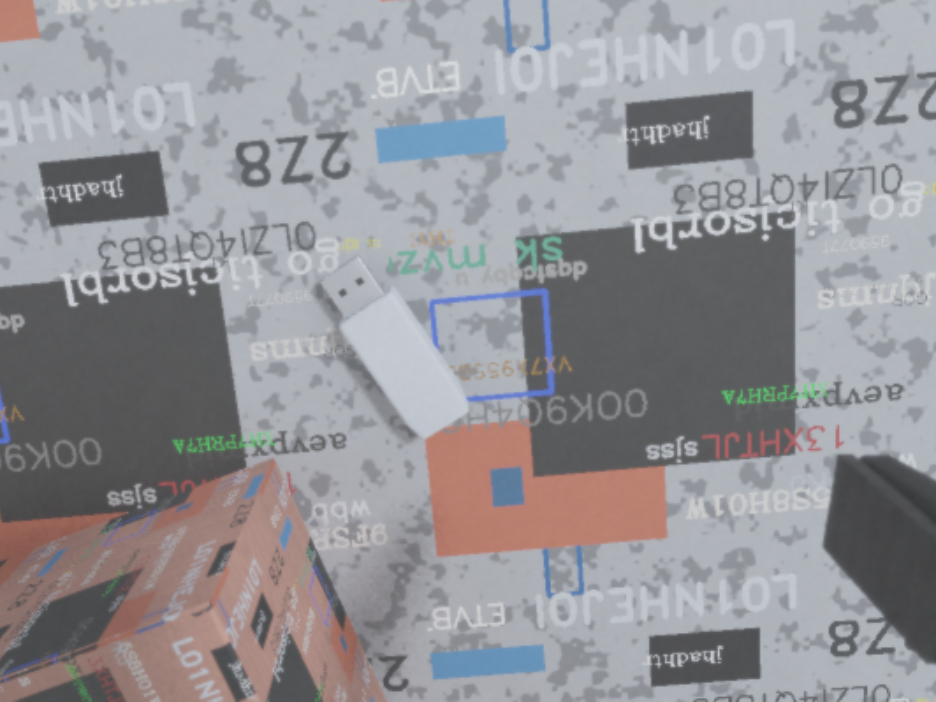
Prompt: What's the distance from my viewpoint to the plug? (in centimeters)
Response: 19.7 cm

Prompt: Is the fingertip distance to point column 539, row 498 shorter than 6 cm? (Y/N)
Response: N

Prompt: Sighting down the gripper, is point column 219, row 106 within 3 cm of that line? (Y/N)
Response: N

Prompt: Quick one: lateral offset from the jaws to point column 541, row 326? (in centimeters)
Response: Right 3.9 cm

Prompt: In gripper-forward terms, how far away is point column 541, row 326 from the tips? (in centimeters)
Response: 11.2 cm

